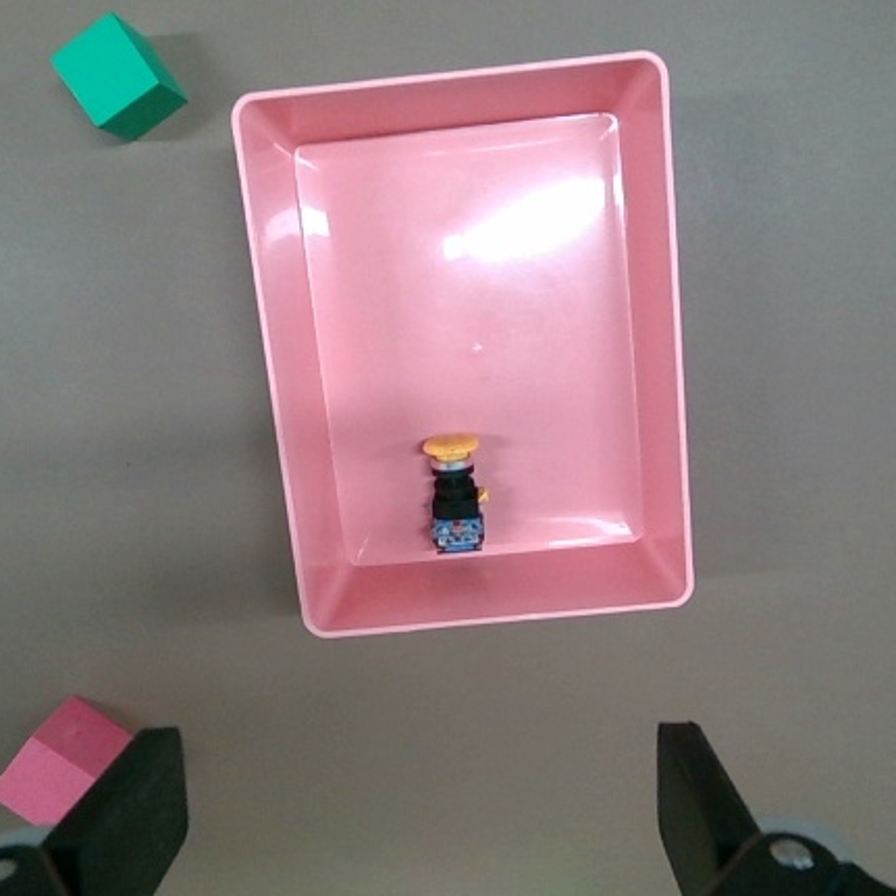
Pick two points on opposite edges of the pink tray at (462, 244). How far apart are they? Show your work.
Actual size ≈ 32.4 cm
Edge pixels: (446, 72), (504, 620)
Apparent size = √((504 - 446)² + (620 - 72)²) = 551 px
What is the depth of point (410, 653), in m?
0.608
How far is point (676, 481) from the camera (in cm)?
49.3
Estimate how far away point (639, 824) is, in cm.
63.4
